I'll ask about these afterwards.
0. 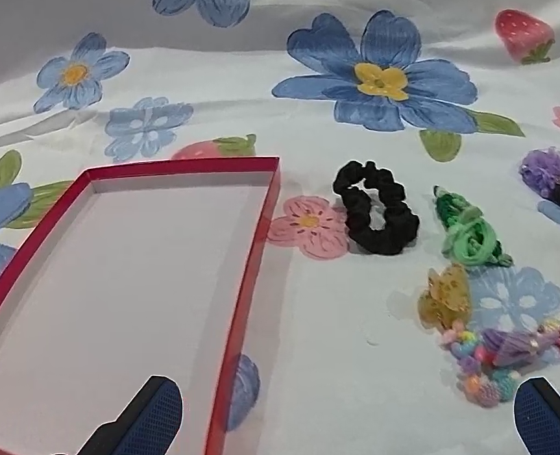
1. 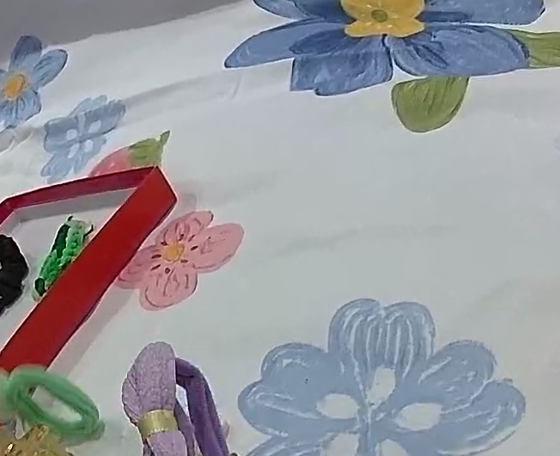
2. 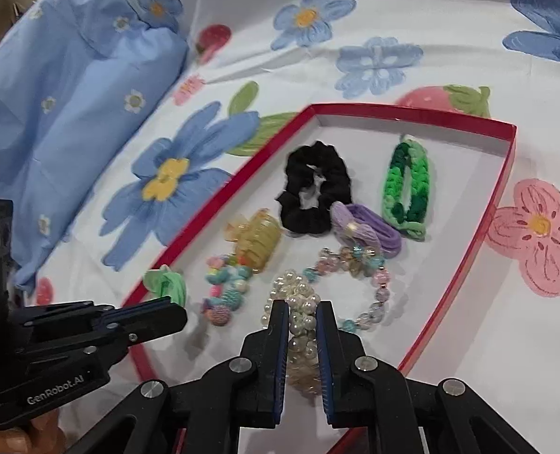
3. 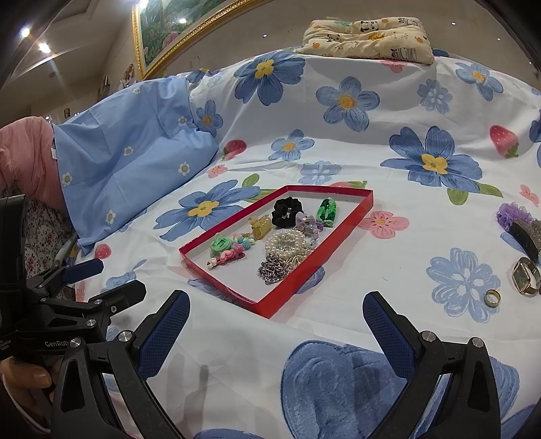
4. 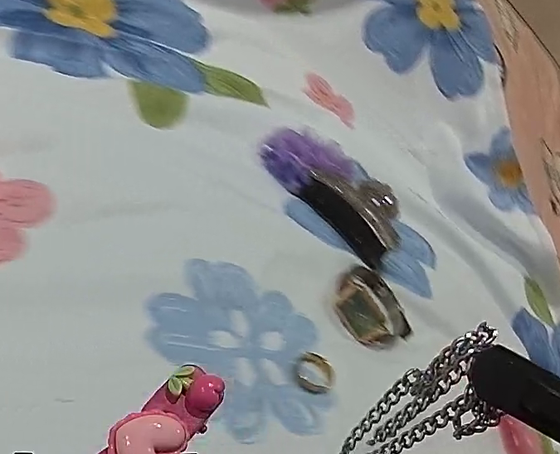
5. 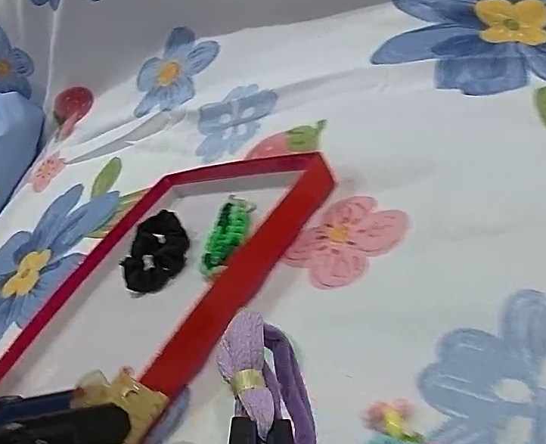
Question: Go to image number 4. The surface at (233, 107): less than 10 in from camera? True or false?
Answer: false

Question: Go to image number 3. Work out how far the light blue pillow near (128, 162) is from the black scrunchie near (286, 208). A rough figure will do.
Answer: I'd say 27 in.

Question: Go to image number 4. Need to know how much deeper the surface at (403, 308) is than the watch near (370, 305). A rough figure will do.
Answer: It's 2 in farther away.

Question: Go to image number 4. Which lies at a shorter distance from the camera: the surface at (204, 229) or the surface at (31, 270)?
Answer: The surface at (31, 270) is in front.

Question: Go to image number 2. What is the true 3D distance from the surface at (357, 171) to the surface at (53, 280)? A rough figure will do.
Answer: 20 in

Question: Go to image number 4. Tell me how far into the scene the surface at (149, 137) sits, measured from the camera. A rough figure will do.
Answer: About 14 in.

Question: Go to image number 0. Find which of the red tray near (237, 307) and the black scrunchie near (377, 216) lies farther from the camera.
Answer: My answer is the black scrunchie.

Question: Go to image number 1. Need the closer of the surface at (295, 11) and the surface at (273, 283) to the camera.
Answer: It looks like the surface at (273, 283) is nearer.

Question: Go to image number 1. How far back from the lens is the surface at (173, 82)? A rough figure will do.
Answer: I'd say 19 in.

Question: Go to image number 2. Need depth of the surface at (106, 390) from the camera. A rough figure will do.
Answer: I'd estimate 7 in.

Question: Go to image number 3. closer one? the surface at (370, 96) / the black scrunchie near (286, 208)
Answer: The black scrunchie near (286, 208), by the look of it.

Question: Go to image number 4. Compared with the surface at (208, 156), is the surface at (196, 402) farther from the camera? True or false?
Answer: false

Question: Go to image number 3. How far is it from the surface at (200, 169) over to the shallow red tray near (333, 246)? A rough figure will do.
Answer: Looks like 26 in.

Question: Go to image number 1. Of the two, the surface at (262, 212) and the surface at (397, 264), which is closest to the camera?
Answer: The surface at (397, 264).

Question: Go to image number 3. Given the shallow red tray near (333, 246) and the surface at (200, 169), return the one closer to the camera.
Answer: Pretty sure it's the shallow red tray near (333, 246).

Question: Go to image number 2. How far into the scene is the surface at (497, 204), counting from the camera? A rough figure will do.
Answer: Roughly 6 in.

